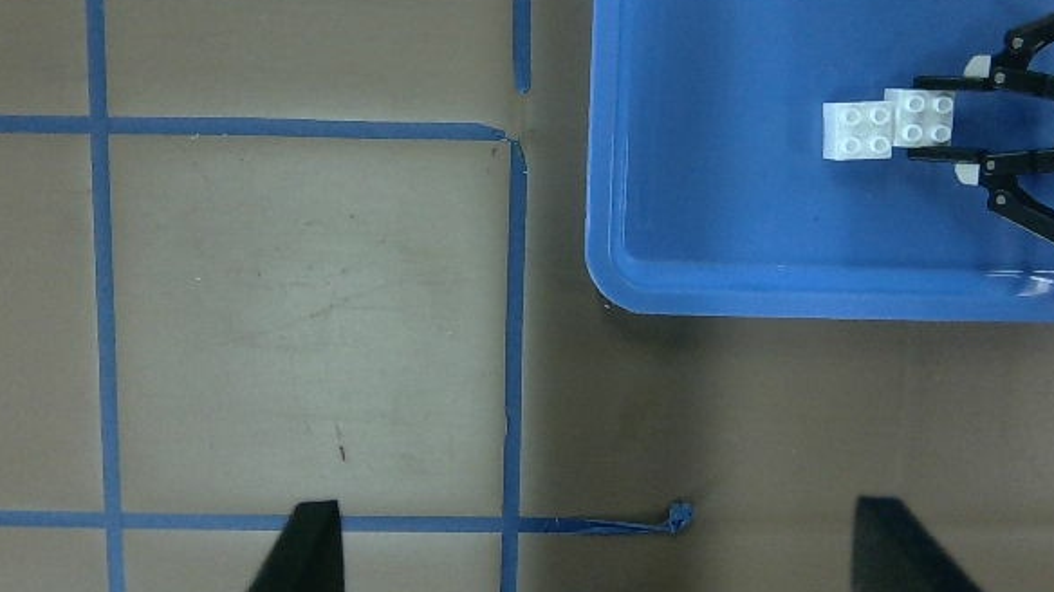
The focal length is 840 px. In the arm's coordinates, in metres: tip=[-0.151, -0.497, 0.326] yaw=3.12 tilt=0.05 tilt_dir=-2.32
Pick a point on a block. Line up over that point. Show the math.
Block: at (859, 127)
Where the gripper would land: (545, 261)
Gap right in the picture ~ 0.175 m
Gap up in the picture ~ 0.074 m
Picture right, in the arm's axes = (cos(yaw), sin(yaw)) = (cos(3.12), sin(3.12)) = (-1.000, 0.022)
Picture up, in the arm's axes = (-sin(yaw), cos(yaw)) = (-0.022, -1.000)
Move = gap right * picture right + gap up * picture up = 0.175 * (-1.000, 0.022) + 0.074 * (-0.022, -1.000) = (-0.177, -0.070) m
New position = tip + move = (-0.151, -0.497) + (-0.177, -0.070) = (-0.328, -0.567) m
Length of the move = sqrt((-0.177)**2 + (-0.070)**2) = 0.190 m
Lined up before the move (within 0.02 m)? 0.190 >= 0.02, so no
